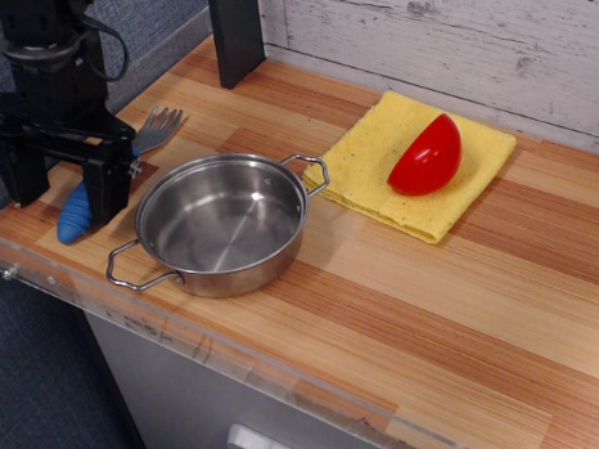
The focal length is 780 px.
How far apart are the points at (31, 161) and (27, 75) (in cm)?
7.5
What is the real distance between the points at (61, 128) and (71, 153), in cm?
2.2
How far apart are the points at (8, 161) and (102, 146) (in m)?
0.063
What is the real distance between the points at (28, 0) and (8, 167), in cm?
11.3
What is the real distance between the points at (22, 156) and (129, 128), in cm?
8.0
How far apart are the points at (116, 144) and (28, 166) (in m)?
0.072
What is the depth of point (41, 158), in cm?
49.0
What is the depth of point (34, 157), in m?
0.482
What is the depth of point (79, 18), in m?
0.418
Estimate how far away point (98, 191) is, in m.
0.452
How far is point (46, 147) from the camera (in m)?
0.458
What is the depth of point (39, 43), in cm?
41.1
